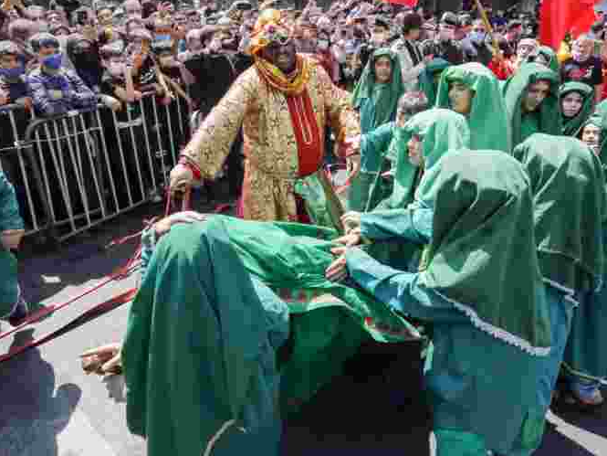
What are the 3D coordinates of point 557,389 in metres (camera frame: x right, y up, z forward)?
(1.68, -1.07, 3.18)

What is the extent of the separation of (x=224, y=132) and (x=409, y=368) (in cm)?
200

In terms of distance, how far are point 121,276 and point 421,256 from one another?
294 cm

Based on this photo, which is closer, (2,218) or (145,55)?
(2,218)

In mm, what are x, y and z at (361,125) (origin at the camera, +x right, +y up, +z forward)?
(678, 1184, 5459)

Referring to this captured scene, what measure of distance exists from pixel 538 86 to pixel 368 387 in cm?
260

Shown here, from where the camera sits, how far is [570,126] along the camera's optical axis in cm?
407

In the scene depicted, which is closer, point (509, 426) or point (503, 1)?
point (509, 426)

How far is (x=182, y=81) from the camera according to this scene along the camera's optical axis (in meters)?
6.54

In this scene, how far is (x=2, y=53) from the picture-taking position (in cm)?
470

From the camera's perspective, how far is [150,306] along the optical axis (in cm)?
174

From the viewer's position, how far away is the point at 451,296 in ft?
5.83

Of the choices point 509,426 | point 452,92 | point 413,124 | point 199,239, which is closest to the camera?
point 199,239

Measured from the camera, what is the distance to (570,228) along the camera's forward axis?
2.23 meters

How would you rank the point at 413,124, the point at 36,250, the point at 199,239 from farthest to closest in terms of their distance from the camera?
1. the point at 36,250
2. the point at 413,124
3. the point at 199,239

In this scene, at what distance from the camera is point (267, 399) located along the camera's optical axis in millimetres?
1897

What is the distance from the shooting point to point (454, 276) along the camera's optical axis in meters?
1.76

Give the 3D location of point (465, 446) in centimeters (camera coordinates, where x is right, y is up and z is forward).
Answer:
(70, -93, 207)

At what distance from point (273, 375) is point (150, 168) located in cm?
463

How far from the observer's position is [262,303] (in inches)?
75.8

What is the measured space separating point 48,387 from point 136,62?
4.11 meters

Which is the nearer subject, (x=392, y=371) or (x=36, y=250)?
(x=392, y=371)

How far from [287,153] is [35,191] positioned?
327 cm
